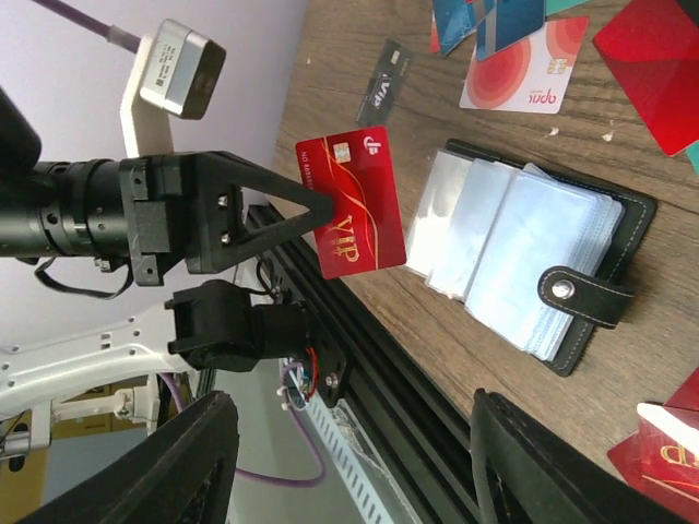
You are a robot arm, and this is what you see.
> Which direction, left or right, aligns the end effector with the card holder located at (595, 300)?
Right.
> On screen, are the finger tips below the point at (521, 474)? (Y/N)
N.
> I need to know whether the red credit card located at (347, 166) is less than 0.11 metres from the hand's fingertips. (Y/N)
N.
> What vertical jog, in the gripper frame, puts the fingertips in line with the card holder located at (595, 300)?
0.032 metres down.
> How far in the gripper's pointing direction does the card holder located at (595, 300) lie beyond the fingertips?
Around 0.107 metres.
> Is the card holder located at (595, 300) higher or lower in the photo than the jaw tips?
Higher.
